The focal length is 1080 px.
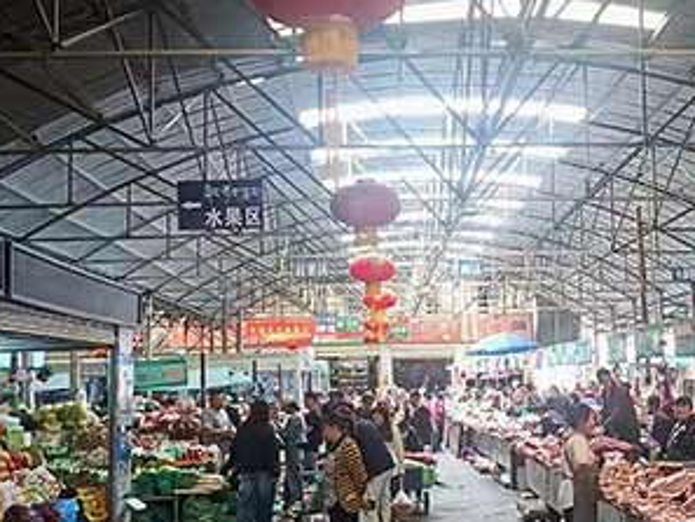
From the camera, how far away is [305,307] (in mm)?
37101

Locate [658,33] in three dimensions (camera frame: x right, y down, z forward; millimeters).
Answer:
(4012, -2935, 13692)

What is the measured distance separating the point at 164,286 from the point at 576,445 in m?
23.2

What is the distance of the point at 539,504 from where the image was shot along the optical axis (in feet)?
44.8

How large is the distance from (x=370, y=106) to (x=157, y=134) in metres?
3.51

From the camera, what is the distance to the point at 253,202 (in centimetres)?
1486

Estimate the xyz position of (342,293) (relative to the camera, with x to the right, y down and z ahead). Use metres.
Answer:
(-0.15, 1.24, 41.07)

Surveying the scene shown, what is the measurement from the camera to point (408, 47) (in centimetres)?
1553

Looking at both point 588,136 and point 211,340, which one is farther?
point 211,340

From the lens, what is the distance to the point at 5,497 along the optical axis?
8231 millimetres

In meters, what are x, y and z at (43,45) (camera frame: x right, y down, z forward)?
(-3.27, -2.33, 12.12)

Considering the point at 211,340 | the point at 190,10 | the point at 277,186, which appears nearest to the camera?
the point at 190,10

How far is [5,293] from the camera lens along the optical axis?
782 cm

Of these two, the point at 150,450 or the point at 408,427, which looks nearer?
the point at 150,450

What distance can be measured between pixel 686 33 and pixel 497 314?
1068 inches

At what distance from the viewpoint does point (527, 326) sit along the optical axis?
121 feet

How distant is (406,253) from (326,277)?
390cm

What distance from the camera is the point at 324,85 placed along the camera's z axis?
52.8 feet

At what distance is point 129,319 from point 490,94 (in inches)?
256

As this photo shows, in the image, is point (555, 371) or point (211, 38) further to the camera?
point (555, 371)

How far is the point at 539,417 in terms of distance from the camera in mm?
18739

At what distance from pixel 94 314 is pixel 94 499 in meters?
1.94

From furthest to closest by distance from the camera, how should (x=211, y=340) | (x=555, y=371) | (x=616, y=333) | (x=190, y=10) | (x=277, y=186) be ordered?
(x=211, y=340), (x=555, y=371), (x=277, y=186), (x=616, y=333), (x=190, y=10)
